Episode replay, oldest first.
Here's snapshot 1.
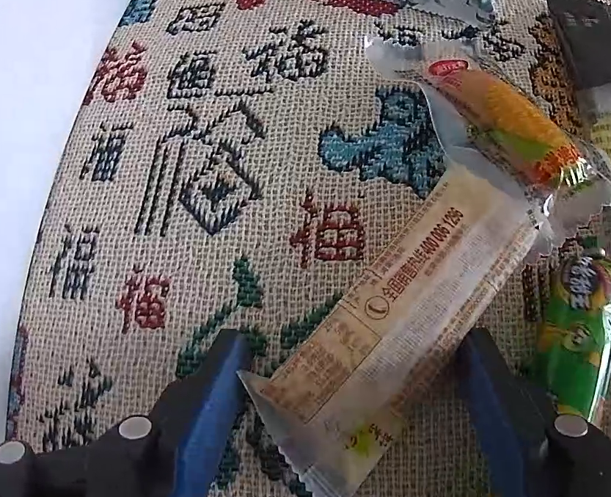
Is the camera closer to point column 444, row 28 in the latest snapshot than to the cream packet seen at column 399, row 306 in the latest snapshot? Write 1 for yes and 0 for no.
0

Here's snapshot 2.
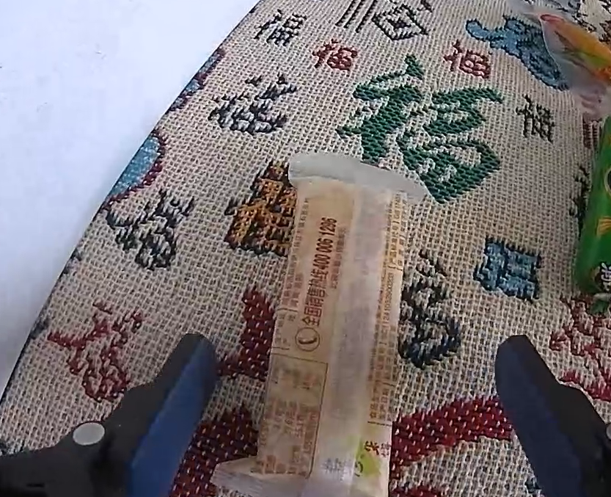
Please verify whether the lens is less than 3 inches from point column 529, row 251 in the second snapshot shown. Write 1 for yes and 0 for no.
0

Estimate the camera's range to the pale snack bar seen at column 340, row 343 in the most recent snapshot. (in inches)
4.4 inches.

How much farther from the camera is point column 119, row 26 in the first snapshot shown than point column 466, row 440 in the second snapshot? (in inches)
2.7 inches.

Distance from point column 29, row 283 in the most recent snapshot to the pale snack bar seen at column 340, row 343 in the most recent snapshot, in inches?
3.7 inches.

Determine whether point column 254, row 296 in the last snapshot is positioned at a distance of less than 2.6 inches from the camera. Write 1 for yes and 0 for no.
0

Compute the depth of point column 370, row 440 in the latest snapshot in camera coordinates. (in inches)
4.0 inches.

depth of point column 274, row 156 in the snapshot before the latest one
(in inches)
5.8 inches.

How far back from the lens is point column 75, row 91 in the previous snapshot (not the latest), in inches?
6.3 inches.

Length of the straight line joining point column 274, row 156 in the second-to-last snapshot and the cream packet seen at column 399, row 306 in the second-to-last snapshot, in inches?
2.7 inches.

